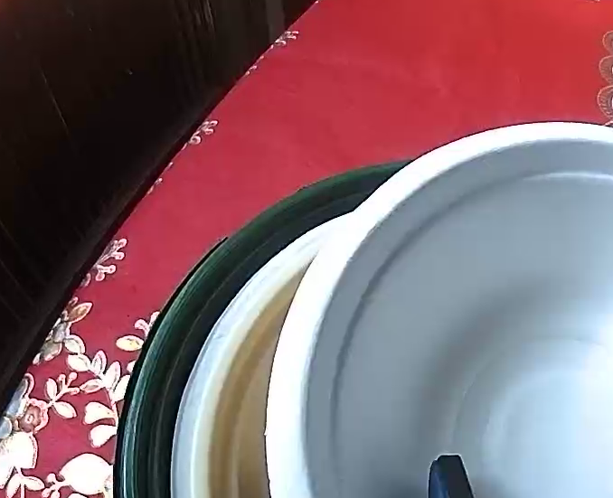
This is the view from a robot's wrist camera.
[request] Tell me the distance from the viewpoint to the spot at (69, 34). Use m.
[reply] 0.453
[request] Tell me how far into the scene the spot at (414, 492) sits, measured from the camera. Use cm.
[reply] 10.9
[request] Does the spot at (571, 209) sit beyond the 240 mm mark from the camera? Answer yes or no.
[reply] no
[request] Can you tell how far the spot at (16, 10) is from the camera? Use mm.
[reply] 388
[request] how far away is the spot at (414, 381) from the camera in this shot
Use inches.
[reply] 4.7
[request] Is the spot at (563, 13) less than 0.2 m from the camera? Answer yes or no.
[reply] no
